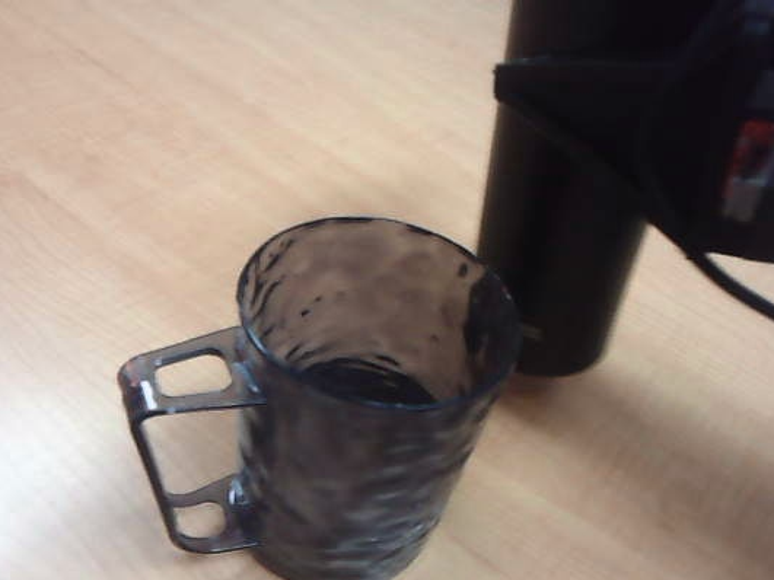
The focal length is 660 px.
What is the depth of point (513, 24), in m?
0.211
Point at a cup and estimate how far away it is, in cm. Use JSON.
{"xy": [369, 356], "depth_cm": 23.5}
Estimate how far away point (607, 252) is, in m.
0.233
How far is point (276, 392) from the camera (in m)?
0.158
